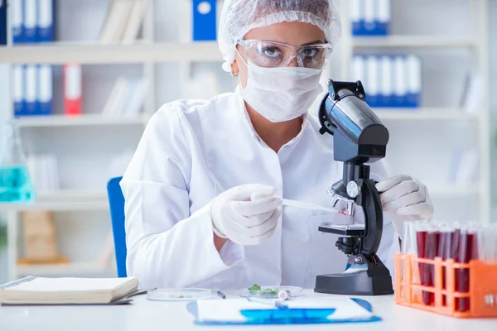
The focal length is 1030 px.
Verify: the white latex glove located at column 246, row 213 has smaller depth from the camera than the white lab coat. Yep.
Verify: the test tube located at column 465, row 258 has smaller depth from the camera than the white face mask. Yep.
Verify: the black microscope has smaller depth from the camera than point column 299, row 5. Yep.
